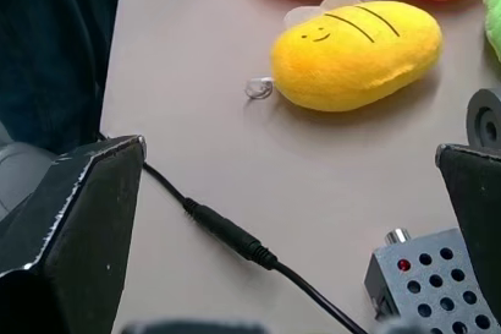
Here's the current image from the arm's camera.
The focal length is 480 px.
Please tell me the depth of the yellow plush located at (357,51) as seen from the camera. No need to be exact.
It's about 26 centimetres away.

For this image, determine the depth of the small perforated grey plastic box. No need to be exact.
I'd estimate 20 centimetres.

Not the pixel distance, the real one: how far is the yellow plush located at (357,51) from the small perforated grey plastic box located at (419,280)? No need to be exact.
Roughly 12 centimetres in a straight line.

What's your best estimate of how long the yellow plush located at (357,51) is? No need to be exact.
Probably 10 centimetres.

